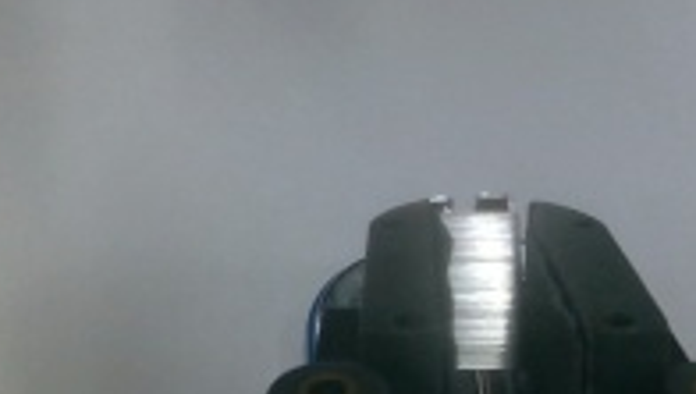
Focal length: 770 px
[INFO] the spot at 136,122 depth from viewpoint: 18.6 cm.
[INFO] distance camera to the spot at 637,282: 8.0 cm.
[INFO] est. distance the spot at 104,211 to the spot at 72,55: 4.8 cm.
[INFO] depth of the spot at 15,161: 18.2 cm.
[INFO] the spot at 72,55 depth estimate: 19.8 cm.
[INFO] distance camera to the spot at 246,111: 18.5 cm.
